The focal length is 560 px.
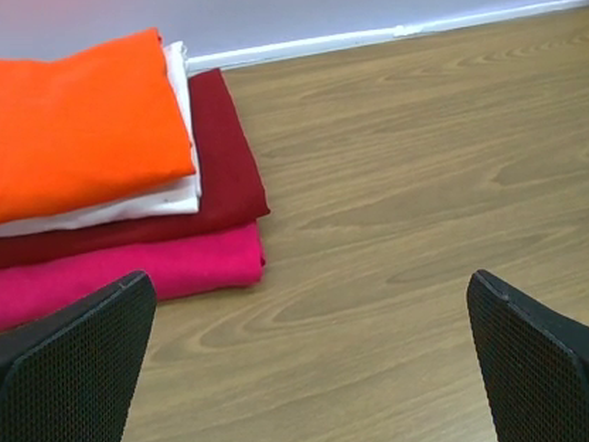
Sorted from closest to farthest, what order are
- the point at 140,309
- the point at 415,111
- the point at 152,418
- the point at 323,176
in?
the point at 140,309 → the point at 152,418 → the point at 323,176 → the point at 415,111

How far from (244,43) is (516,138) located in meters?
0.317

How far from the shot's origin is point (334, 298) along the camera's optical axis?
43.4 cm

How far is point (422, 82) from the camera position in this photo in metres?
0.601

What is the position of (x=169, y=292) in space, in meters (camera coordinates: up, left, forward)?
(-0.053, 0.093, 0.421)

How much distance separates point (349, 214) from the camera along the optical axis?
19.15 inches

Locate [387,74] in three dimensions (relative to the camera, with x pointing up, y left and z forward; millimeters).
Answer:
(163, -104, 610)

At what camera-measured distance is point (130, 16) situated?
1.882 ft

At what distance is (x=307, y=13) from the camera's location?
626 mm

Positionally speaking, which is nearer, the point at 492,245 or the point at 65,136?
the point at 65,136

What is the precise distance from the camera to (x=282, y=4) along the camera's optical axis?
1.999 ft

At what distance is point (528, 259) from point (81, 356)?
419 mm

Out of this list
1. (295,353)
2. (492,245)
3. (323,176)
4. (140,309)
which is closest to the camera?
(140,309)

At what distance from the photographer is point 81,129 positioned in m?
0.415

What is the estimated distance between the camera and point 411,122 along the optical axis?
22.03 inches

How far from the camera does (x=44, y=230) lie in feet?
1.378

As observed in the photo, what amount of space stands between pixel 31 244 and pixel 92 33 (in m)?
0.262

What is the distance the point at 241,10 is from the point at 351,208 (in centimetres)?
26.7

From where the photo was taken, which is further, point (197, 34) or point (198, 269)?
point (197, 34)

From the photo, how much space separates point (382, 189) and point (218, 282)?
0.583ft

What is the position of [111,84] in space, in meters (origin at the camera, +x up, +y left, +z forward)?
(0.109, 0.146, 0.451)

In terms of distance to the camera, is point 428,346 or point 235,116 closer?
point 428,346

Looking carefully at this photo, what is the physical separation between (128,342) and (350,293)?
31.5cm
